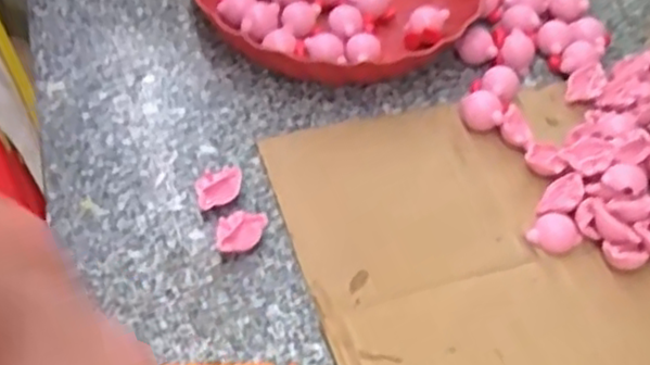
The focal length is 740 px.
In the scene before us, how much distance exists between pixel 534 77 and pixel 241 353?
0.338 metres

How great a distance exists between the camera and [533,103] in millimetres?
583

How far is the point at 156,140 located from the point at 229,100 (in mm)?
65

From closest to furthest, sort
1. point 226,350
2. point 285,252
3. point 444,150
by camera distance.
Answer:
1. point 226,350
2. point 285,252
3. point 444,150

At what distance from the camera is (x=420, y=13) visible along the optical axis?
0.596 meters

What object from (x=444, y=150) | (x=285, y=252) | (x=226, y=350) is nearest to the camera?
(x=226, y=350)

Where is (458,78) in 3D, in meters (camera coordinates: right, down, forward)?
(0.109, -0.084, 0.602)

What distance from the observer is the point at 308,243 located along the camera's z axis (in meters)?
0.494

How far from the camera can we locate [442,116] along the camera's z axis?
1.845 feet

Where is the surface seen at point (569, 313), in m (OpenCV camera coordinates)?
(0.157, 0.084, 0.469)

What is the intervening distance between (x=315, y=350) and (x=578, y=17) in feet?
1.238

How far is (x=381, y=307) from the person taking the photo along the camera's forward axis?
0.461 metres

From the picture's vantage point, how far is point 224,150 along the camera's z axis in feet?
1.756

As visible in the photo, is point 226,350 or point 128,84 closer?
point 226,350

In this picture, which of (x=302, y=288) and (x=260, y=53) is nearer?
(x=302, y=288)

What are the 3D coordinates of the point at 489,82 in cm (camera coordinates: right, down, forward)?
(12.5, -7.6, 55.9)

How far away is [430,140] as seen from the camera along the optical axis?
545 mm

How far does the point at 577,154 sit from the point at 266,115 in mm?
229

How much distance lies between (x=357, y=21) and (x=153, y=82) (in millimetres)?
168

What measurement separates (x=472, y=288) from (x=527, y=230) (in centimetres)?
6.2

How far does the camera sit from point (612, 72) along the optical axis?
0.588 metres

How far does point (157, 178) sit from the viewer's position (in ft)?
1.700

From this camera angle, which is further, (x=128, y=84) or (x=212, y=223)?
(x=128, y=84)
